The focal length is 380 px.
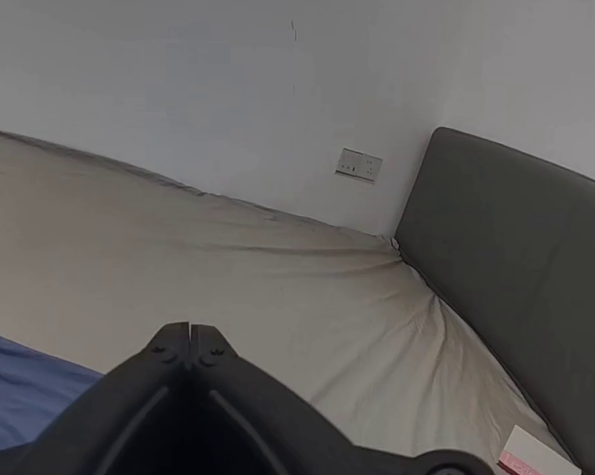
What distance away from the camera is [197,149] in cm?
128.4

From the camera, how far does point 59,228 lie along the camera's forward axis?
0.745 meters

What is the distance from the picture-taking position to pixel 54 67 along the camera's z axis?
3.359ft

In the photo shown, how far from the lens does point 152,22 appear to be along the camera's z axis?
3.457ft

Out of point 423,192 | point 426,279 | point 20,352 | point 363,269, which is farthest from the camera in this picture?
point 423,192

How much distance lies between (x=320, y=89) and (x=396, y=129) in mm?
357

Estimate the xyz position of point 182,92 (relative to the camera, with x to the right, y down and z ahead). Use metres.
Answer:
(-0.381, -0.498, 1.183)

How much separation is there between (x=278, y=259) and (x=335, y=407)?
0.512 m

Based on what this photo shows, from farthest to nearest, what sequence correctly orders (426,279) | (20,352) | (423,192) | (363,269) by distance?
1. (423,192)
2. (426,279)
3. (363,269)
4. (20,352)

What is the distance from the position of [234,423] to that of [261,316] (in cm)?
70.8

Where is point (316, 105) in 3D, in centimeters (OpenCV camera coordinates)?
(8.3, -47.1, 131.9)

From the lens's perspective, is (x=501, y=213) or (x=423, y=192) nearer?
(x=501, y=213)

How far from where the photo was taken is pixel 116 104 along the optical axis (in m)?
1.142

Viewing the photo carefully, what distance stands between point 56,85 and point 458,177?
1.453 metres

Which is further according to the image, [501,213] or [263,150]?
[263,150]

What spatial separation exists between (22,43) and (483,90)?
1699 millimetres

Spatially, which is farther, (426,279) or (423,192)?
(423,192)

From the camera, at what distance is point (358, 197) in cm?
152.0

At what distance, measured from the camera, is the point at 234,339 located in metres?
0.675

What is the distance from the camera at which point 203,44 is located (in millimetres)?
1131

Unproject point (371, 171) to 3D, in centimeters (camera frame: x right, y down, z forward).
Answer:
(30.0, -24.9, 148.6)

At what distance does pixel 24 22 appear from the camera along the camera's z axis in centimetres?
91.7

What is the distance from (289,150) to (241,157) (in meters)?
0.181
